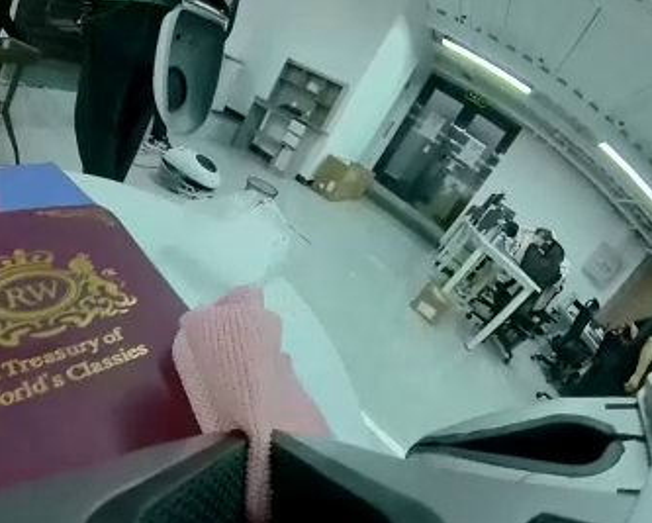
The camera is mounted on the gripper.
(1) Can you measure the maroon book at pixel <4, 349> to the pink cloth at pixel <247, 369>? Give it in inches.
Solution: Roughly 4.1in.
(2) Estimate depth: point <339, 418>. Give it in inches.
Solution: Roughly 8.4in.
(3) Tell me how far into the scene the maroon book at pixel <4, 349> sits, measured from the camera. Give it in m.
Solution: Roughly 0.072m.
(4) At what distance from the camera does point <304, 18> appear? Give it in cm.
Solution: Roughly 302.8cm.
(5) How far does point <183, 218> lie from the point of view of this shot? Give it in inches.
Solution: Roughly 10.0in.
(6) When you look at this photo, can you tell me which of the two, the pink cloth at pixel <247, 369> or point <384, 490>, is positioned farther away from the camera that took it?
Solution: The pink cloth at pixel <247, 369>.
